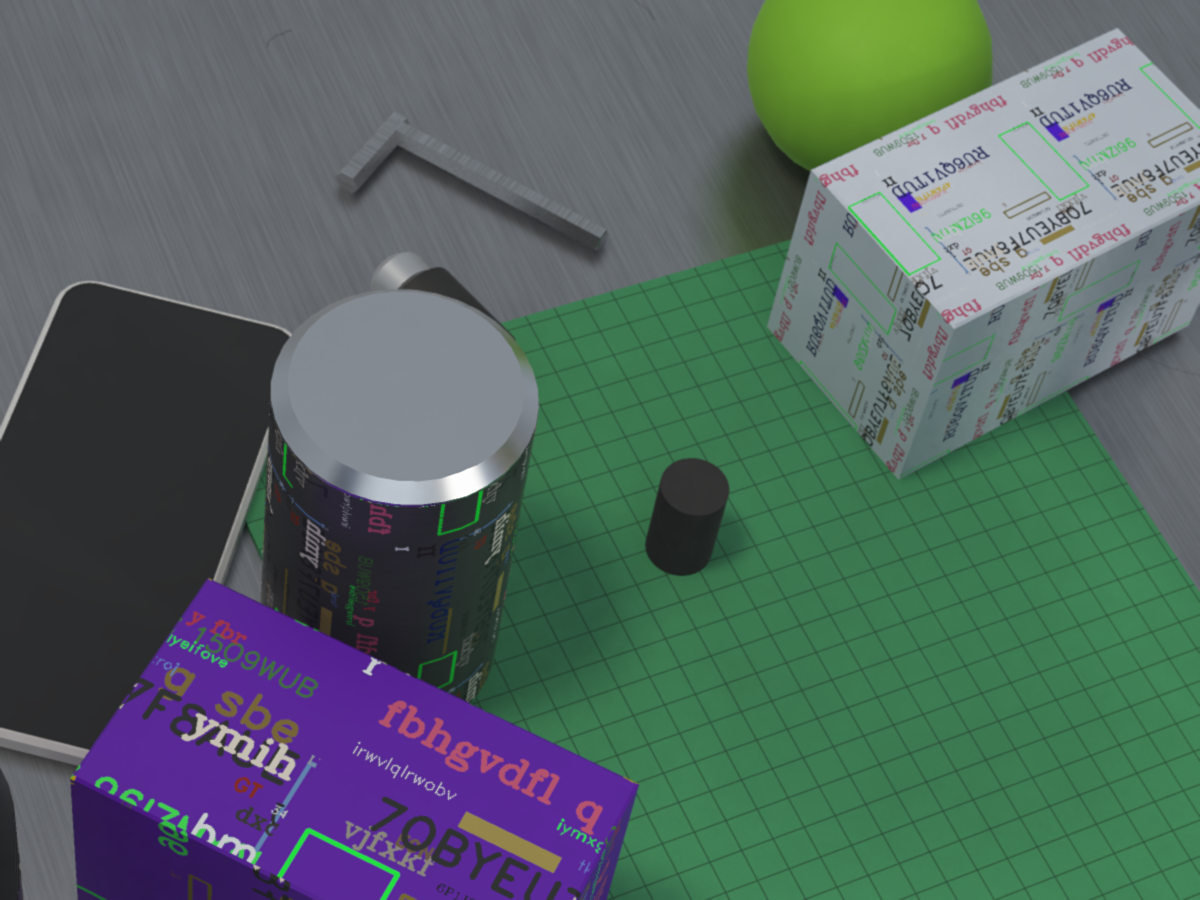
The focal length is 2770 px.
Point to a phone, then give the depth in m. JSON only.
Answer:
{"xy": [119, 497], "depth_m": 0.788}

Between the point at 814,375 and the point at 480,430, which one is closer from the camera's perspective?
the point at 480,430

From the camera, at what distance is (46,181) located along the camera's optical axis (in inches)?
33.95

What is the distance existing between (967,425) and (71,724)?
0.280 meters

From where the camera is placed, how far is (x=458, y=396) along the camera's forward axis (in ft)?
2.226

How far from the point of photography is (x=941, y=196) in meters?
0.800

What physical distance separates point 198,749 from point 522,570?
157 mm

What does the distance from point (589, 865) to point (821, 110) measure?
29.2cm

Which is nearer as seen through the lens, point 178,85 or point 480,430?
point 480,430

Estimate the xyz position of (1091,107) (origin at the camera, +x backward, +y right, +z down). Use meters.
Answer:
(-0.828, 0.147, -0.102)

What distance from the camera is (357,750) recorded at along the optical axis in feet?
2.196

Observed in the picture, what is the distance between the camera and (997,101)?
2.706 feet

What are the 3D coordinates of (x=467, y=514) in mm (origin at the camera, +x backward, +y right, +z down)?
(-674, -32, 16)

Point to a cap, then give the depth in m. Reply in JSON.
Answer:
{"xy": [686, 516], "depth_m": 0.778}

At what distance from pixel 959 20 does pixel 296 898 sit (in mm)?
366

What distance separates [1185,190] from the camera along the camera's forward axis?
2.669ft

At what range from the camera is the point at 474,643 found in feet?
2.410

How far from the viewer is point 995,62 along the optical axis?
94.5 cm

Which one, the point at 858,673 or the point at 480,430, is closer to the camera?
the point at 480,430
